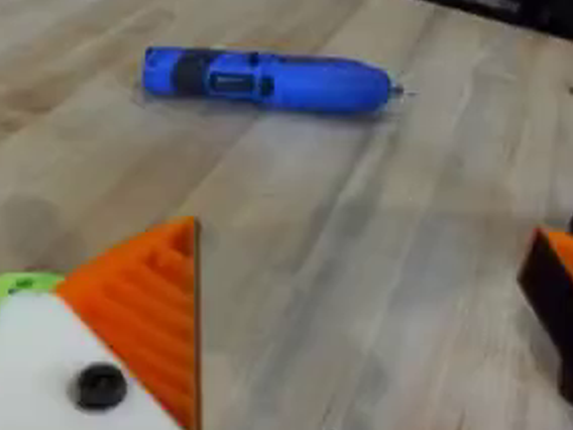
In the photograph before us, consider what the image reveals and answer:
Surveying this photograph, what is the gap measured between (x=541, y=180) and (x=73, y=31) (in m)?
0.425

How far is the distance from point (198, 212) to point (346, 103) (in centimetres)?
18.9

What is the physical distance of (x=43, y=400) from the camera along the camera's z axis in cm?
10.5

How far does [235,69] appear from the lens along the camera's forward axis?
586 millimetres

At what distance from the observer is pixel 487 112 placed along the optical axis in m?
0.697

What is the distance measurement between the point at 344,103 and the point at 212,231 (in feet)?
0.647

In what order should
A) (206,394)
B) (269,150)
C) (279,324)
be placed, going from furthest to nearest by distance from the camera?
(269,150) → (279,324) → (206,394)

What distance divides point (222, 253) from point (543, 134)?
36.4 cm

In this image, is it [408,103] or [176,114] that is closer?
[176,114]

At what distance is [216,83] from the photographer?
587mm

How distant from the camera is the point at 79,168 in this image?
1.612 ft

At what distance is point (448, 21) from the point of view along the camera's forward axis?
88.2 centimetres

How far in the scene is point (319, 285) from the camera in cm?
44.7

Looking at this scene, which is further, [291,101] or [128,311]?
[291,101]

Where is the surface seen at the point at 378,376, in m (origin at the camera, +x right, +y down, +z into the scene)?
(0.047, 0.085, 0.398)

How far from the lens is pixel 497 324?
45.6 cm

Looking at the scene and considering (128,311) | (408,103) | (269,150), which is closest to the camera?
(128,311)

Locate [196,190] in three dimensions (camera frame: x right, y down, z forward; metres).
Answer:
(-0.062, -0.017, 0.499)

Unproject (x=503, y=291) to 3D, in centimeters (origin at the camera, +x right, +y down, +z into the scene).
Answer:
(13.4, 4.8, 48.3)

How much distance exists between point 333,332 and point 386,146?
0.230 meters

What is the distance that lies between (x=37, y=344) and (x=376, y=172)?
1.544ft

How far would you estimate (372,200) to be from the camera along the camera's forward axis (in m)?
0.537

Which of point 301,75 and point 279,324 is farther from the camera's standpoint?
point 301,75
